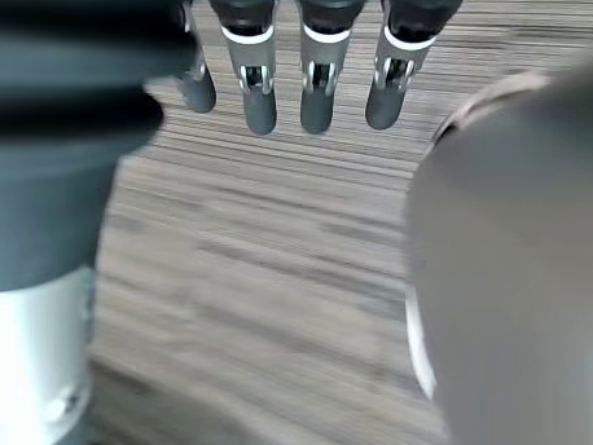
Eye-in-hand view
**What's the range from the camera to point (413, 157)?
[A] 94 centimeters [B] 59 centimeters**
[B] 59 centimeters

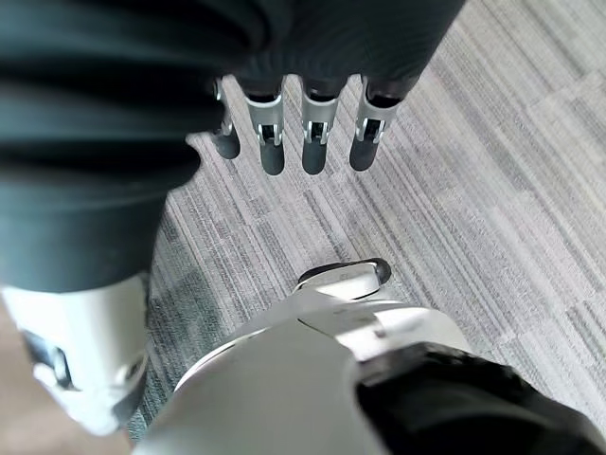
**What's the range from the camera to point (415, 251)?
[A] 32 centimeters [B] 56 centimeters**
[B] 56 centimeters

